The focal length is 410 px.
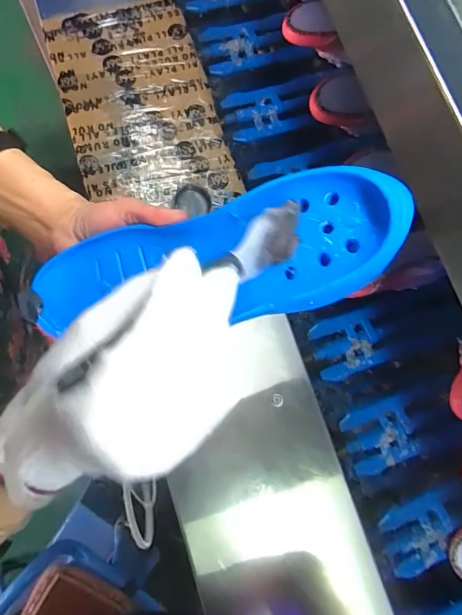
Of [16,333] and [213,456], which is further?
[213,456]

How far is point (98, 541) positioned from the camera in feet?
3.234

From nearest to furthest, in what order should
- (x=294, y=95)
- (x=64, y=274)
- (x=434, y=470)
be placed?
(x=64, y=274) < (x=294, y=95) < (x=434, y=470)

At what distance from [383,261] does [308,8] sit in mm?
593

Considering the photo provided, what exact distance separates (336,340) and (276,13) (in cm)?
59.7

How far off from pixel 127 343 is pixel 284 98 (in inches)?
25.81

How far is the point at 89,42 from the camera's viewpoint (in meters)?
0.620

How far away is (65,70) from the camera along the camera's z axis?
0.610 metres

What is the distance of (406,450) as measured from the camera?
714 mm

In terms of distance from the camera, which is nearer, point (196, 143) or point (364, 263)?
point (364, 263)

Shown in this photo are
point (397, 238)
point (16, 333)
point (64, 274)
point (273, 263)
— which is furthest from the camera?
point (16, 333)

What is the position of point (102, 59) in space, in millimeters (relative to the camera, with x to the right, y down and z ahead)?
(-217, -420, 621)

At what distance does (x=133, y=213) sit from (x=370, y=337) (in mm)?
509

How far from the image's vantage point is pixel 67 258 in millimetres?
296

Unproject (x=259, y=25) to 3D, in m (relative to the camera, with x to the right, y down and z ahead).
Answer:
(0.054, -0.524, 0.699)

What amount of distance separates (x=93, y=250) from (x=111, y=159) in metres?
0.383

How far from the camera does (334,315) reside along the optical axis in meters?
0.705

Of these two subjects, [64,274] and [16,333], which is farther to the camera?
[16,333]

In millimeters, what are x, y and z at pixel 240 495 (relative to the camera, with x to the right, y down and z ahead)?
(8, 249, 628)

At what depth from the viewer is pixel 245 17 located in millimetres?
708

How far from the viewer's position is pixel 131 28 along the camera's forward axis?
2.074 feet

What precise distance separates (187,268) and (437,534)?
676 millimetres

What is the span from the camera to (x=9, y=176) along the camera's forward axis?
30.8cm
